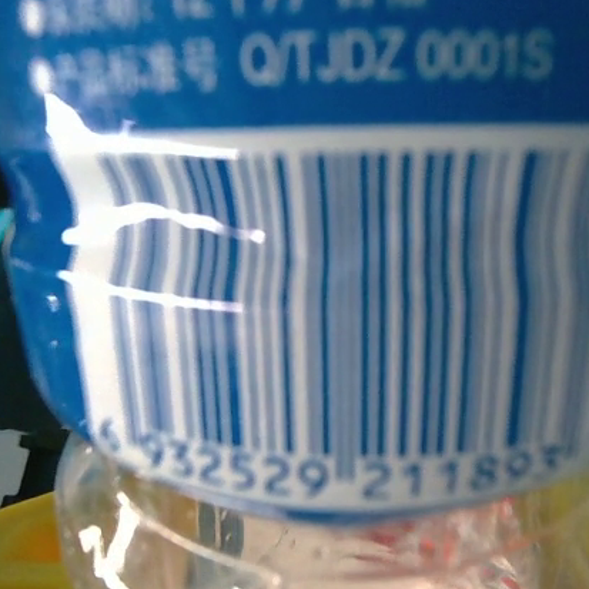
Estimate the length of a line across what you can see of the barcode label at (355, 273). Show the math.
Physical size ≈ 3.8 cm
Edge pixels: (352, 130), (361, 504)
Size in pixels = √((361 - 352)² + (504 - 130)²) = 374 px
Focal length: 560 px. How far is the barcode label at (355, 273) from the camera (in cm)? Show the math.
Depth = focal length · physical size / size in pixels = 560 · 3.8 / 374 = 5.7 cm
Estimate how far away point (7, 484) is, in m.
0.39
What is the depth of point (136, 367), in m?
0.06
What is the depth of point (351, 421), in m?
0.06
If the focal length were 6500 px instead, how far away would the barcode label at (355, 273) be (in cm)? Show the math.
Depth = focal length · physical size / size in pixels = 6500 · 3.8 / 374 = 66.0 cm
